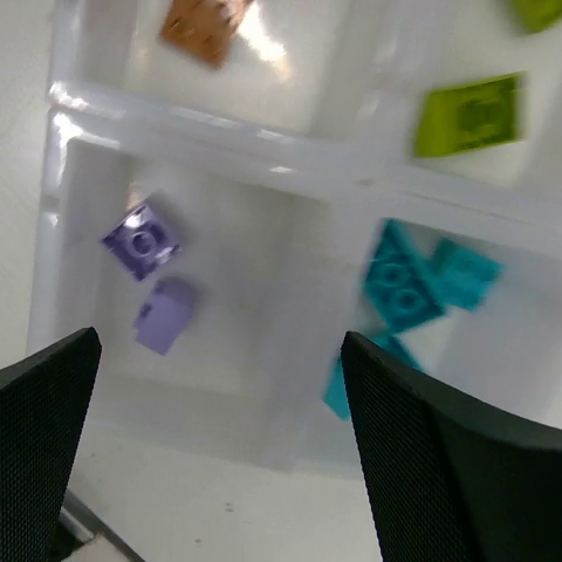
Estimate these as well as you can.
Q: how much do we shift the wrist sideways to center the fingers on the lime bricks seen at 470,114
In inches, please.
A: Right: 4.7 inches
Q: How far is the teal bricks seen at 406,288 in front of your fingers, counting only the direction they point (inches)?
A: 2.8 inches
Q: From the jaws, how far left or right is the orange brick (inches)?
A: Left: 0.5 inches
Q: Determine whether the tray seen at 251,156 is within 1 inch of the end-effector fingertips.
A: No
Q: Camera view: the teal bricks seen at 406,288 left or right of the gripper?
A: Right
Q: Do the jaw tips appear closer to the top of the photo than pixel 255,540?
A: Yes
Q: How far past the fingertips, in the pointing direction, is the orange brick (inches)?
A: 5.9 inches
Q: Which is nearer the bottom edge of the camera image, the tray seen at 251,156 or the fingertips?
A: The fingertips
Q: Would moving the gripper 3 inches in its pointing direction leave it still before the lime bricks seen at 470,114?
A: Yes
